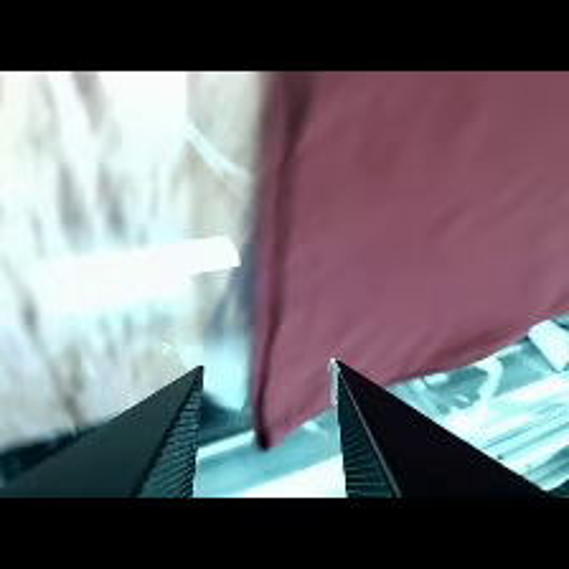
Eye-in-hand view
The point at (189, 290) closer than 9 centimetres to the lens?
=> no
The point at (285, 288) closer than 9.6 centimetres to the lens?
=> no
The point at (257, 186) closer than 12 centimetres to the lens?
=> no
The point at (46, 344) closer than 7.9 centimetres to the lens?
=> no
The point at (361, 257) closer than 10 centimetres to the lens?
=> no
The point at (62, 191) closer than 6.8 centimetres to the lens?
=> no
